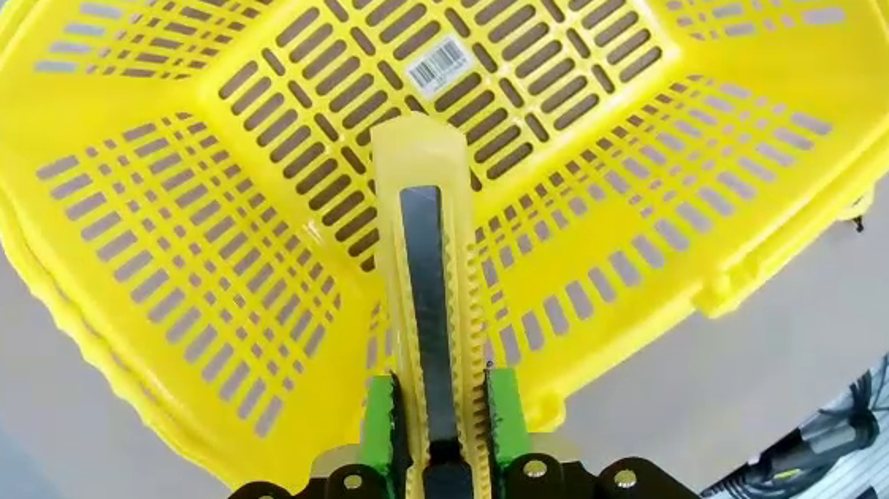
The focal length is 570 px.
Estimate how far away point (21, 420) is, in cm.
48.4
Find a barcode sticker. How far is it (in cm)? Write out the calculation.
Pixel: (446, 60)
Edges: (417, 85), (463, 49)
Size in the image = sqrt((463 - 417)**2 + (85 - 49)**2) = 58 px
Real size ~ 3.7 cm
Depth = focal length * real size / size in the image = 570 * 3.7 / 58 = 36.4 cm
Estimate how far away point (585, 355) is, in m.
0.21
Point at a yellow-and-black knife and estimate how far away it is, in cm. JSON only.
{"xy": [427, 262], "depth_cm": 12.7}
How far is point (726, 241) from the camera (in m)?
0.20
